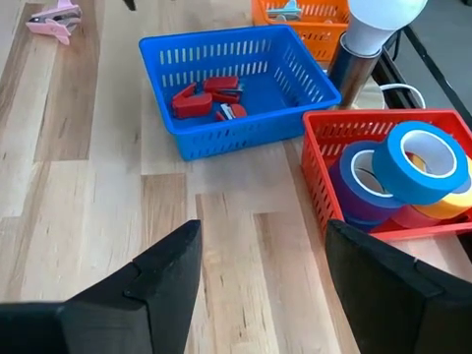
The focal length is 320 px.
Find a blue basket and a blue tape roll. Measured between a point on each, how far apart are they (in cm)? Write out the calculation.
Blue basket: pixel (262, 54), depth: about 33.9 cm
Blue tape roll: pixel (419, 187), depth: about 21.7 cm
Difference in the image plane: about 17.0 cm
Depth difference = 33.9 - 21.7 = 12.2 cm
Straight-line distance = sqrt(difference in the image plane^2 + depth difference^2) = sqrt(17.0^2 + 12.2^2) = 20.9 cm
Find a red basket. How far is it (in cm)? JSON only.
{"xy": [335, 127], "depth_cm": 27.8}
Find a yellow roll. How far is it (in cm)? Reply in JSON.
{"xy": [460, 201], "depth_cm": 24.2}
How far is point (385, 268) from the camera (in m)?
0.070
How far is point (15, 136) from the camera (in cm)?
27.6
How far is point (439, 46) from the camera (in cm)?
211.3
